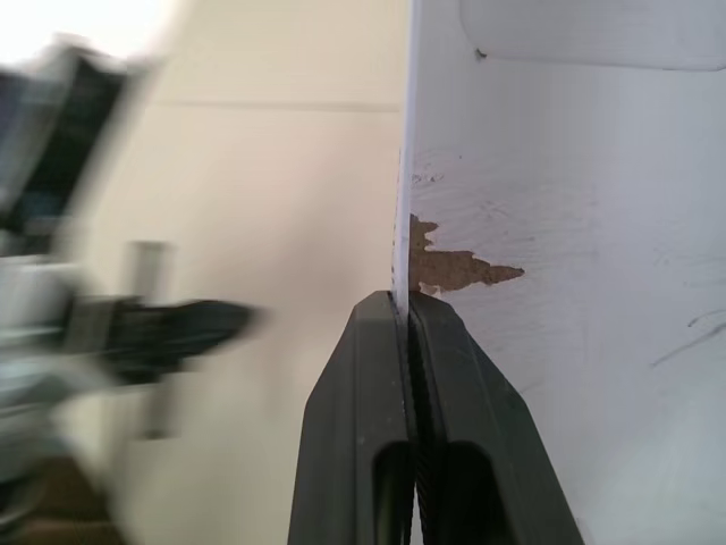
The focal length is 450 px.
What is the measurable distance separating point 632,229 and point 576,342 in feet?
0.136

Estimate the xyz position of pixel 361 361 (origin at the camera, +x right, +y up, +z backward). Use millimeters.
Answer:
(1, -14, -69)

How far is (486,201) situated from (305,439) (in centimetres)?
9.9

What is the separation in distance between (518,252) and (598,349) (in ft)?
0.119

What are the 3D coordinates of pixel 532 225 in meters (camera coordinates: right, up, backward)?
(0.054, 0.014, -0.137)

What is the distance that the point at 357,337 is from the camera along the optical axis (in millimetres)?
73

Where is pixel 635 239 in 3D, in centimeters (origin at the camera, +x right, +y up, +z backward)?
(8.7, 1.0, -13.9)

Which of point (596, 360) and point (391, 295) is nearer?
point (391, 295)

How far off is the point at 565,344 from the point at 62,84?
3.265ft

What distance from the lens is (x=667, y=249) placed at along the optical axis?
137 millimetres

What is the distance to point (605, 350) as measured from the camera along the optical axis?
0.427 feet

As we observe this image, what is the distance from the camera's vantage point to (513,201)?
13.8 centimetres

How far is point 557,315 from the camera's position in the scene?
13.2 centimetres

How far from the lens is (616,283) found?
13.5 cm

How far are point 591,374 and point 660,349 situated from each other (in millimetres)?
22

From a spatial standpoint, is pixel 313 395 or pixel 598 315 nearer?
pixel 313 395

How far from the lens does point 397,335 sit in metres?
0.076

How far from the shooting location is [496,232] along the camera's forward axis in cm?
13.5

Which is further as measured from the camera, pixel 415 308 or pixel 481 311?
pixel 481 311

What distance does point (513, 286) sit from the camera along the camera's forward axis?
13.1 cm
